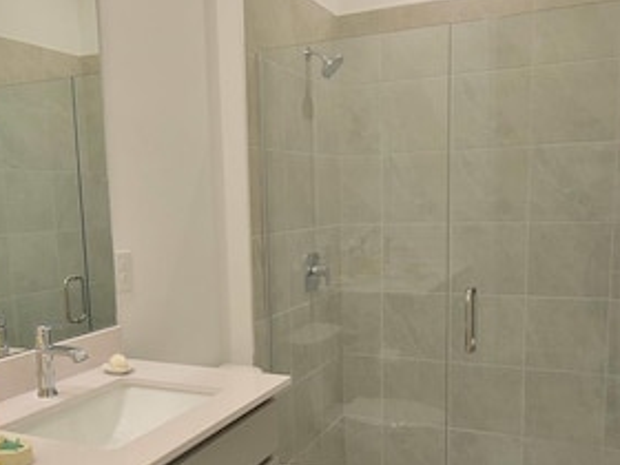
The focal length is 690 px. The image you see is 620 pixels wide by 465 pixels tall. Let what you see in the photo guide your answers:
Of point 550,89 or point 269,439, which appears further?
point 550,89

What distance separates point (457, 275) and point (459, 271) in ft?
0.07

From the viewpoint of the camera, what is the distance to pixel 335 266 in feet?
10.3

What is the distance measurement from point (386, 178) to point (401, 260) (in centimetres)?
36

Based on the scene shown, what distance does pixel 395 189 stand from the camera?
306 cm

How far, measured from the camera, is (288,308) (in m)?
2.82

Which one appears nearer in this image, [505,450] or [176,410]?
[176,410]

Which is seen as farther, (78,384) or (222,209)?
(222,209)

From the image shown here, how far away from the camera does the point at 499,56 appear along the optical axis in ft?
9.48

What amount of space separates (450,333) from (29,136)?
193 cm

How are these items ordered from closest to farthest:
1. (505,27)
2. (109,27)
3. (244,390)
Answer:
1. (244,390)
2. (109,27)
3. (505,27)

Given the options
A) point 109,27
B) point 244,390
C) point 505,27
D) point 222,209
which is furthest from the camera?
point 505,27

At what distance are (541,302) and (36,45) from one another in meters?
2.16

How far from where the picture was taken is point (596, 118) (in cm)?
280

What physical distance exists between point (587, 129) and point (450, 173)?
534 mm

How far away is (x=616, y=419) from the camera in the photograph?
2.84 m

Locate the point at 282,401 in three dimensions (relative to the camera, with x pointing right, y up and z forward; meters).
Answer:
(-0.11, -0.68, 2.67)

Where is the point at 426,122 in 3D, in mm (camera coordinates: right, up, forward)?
(480, 449, 3002)

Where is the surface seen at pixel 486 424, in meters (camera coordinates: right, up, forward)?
(0.77, -0.85, 3.01)

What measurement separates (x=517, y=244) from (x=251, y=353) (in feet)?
3.99

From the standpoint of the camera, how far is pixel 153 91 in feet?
7.06

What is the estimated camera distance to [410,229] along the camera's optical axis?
120 inches

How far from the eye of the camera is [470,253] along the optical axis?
9.70 ft
